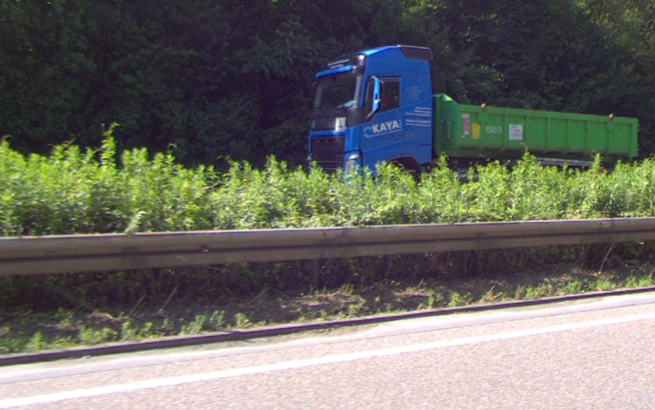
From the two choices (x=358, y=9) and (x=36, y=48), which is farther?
(x=358, y=9)

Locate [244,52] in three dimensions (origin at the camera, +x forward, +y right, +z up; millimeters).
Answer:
(24787, -2874, 5046)

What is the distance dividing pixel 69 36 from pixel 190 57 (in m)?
4.23

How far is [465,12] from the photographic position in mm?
30482

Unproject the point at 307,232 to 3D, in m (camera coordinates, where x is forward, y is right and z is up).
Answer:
(7.18, -0.19, -0.26)

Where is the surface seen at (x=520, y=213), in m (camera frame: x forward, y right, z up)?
(9.00, 2.44, -0.09)

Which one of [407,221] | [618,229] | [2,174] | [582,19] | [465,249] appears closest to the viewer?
[2,174]

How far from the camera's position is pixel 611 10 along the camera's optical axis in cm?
3202

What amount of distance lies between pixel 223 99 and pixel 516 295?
17905 millimetres

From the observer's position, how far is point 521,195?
920 cm

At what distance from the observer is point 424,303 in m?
7.37

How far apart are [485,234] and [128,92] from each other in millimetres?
17160

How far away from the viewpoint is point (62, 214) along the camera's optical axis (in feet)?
22.0

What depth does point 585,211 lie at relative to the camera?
9331 millimetres

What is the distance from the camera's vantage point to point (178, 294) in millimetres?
7135

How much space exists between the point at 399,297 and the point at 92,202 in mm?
3143

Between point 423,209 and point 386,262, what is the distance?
738mm

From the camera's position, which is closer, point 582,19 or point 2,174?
point 2,174

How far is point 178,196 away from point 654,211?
6695 mm

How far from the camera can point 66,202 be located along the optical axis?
6.83 meters

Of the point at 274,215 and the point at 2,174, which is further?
the point at 274,215

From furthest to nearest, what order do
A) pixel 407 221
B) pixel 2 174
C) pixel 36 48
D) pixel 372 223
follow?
pixel 36 48 → pixel 407 221 → pixel 372 223 → pixel 2 174

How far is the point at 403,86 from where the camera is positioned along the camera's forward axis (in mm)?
19053
